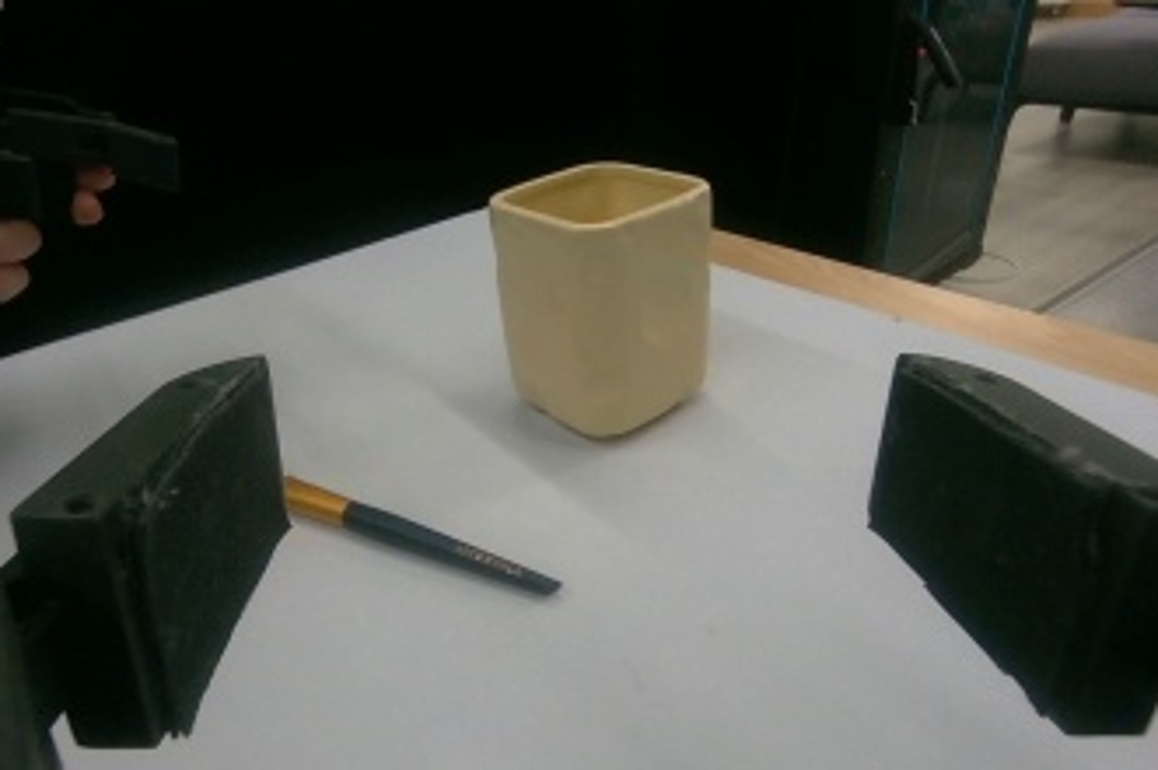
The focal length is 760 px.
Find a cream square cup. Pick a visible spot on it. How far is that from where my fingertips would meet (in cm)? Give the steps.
Where the fingertips would meet: pixel (583, 464), depth ≈ 11.2 cm
Cream square cup: pixel (558, 243), depth ≈ 32.1 cm
Forward = object depth - fingertip depth = 32.1 - 11.2 = 20.9 cm
Right of the fingertips ≈ 0.6 cm
Down from the fingertips ≈ -8.1 cm
Distance = √(forward² + right² + down²) = √(20.9² + 0.6² + (-8.1)²) = 22.4 cm
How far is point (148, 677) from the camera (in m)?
0.075
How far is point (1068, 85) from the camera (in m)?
2.542
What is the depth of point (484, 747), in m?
0.236
